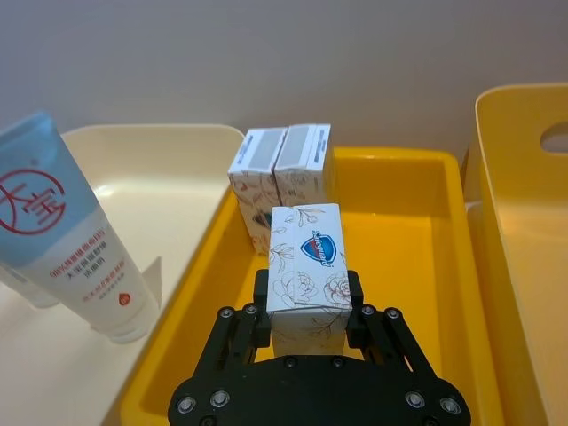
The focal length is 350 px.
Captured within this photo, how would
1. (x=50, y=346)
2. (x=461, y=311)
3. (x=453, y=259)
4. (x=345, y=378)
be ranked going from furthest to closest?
(x=50, y=346) > (x=453, y=259) > (x=461, y=311) > (x=345, y=378)

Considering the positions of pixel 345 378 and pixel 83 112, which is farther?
pixel 83 112

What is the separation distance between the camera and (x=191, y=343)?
22.0 cm

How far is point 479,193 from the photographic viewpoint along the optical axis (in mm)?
216

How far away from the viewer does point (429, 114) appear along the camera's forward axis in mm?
297

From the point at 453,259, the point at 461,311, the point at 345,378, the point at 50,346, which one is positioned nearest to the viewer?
the point at 345,378

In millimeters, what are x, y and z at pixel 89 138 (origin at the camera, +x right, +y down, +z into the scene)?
(-233, -89, 411)

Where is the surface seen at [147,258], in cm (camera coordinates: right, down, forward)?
(-13.8, 4.6, 34.9)

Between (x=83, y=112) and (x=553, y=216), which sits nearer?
(x=553, y=216)

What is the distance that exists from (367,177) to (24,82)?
391 mm

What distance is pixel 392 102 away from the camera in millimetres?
298

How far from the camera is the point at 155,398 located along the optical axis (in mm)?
184

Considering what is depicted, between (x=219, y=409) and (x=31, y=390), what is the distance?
25.1cm

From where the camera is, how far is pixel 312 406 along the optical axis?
0.106 metres

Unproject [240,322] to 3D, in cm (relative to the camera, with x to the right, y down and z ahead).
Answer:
(-1.9, 4.5, 14.4)

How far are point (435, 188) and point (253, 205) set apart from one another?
160mm

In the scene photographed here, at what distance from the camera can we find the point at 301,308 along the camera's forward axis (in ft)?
0.476

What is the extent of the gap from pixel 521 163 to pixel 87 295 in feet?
1.165

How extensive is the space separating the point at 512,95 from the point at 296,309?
0.243 meters

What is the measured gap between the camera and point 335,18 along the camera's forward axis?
0.262 metres

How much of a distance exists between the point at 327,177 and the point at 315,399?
0.177 m

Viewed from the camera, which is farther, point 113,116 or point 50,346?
point 113,116

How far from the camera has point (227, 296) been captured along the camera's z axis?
272mm
